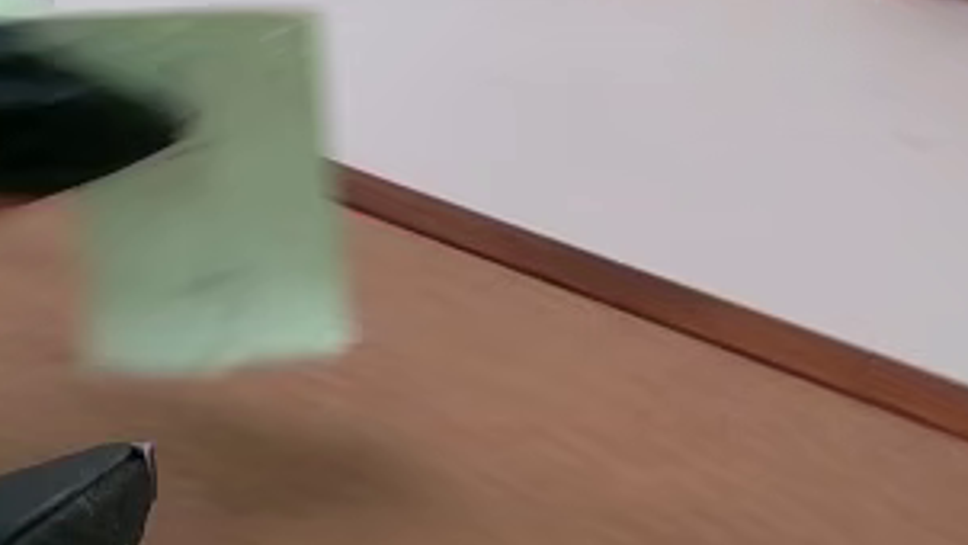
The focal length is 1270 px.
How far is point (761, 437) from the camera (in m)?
0.29
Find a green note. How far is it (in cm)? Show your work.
Pixel: (213, 238)
Endpoints: (80, 203), (332, 172)
Apparent size = √((332 − 80)² + (203 − 172)²) = 254 px
True size ≈ 5.0 cm
Distance = focal length × true size ÷ apparent size = 1270 × 5.0 ÷ 254 = 25.0 cm
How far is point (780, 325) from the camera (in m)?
0.32
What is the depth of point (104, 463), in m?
0.10
